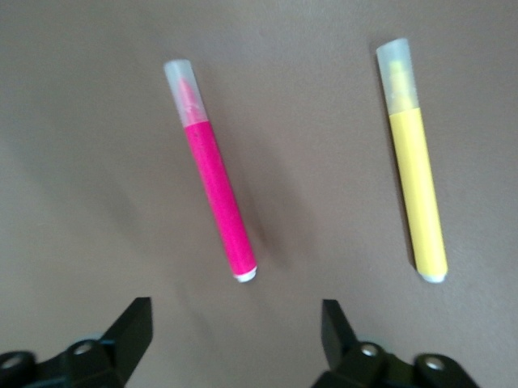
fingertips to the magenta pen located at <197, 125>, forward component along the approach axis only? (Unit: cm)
2.3
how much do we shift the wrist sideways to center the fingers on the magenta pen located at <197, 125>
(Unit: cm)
left 2.5
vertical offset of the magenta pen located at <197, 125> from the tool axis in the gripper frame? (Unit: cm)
up 9.7
